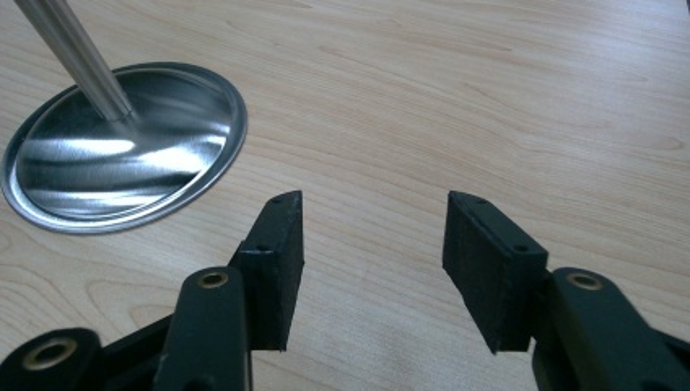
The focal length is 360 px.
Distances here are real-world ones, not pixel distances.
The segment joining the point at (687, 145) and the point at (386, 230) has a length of twenty centimetres.
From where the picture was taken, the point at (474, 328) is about sixteen centimetres away.
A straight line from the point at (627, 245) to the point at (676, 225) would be three centimetres long.
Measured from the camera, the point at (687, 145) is twenty-two centimetres away.
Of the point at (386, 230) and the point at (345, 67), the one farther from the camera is the point at (345, 67).
